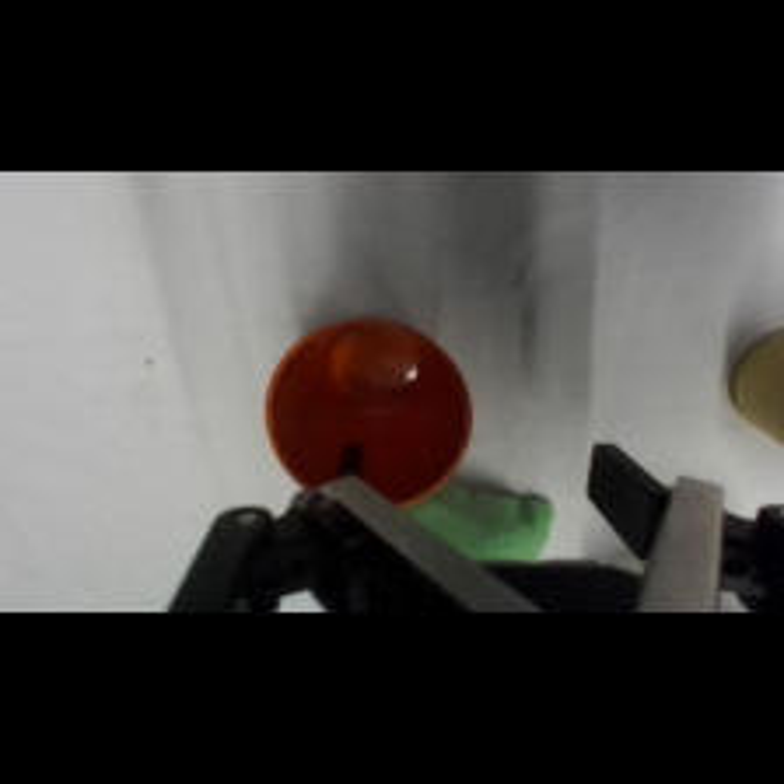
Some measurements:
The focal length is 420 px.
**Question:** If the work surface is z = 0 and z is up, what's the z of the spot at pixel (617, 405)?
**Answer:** The spot at pixel (617, 405) is 0.0 inches above the work surface.

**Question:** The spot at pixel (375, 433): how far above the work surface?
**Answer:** Relative to the work surface, the height of the spot at pixel (375, 433) is 0.9 inches.

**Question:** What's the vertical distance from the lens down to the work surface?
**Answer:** The lens's height over the work surface is 9.2 inches.

